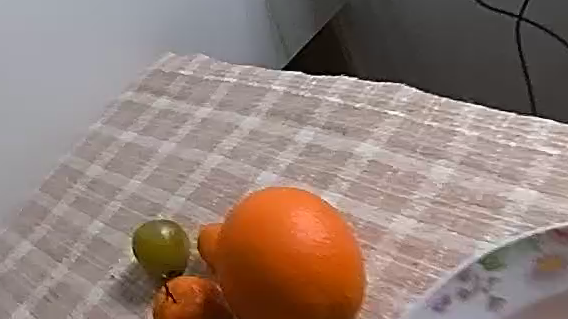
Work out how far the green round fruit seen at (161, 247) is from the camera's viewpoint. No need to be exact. The camera is 33cm from the green round fruit seen at (161, 247).
